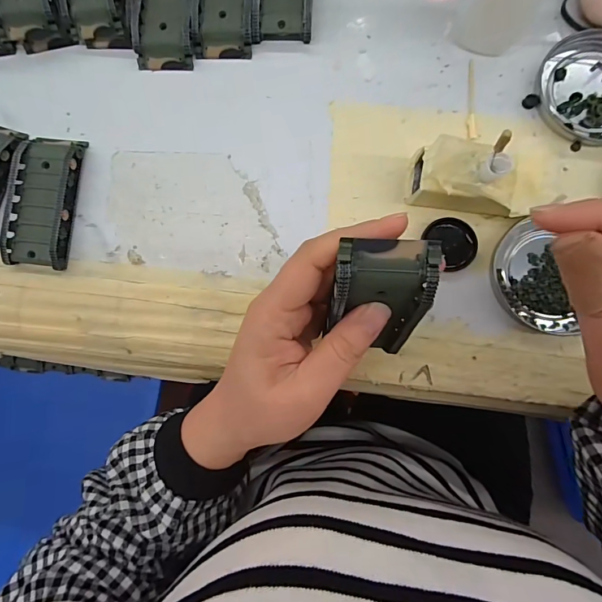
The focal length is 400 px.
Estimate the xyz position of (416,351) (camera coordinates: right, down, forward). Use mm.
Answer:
(77, 34, 279)

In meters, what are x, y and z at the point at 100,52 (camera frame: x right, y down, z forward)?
(-0.158, -0.195, 0.292)

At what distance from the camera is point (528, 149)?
0.25 m

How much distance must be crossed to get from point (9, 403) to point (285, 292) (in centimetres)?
61.7

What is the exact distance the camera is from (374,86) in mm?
290

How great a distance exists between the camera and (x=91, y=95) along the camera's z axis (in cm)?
29.1

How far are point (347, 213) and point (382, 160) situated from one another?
1.79 inches

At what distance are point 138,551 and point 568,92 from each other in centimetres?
41.8

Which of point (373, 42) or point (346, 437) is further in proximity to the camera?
point (346, 437)

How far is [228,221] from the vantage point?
0.28 meters

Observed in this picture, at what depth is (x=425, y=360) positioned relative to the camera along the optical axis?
0.914ft

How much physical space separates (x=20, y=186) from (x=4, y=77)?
0.10 meters

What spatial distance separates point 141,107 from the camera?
289mm

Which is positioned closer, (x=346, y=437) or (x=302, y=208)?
(x=302, y=208)

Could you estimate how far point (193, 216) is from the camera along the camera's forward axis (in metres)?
0.28

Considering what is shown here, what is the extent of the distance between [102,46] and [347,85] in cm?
19.3

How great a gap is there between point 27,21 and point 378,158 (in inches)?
10.99

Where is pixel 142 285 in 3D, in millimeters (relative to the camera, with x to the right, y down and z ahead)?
(-114, -11, 278)

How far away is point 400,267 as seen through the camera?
17.8 cm

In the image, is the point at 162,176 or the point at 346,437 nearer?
the point at 162,176

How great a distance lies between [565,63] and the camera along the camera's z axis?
0.29 m
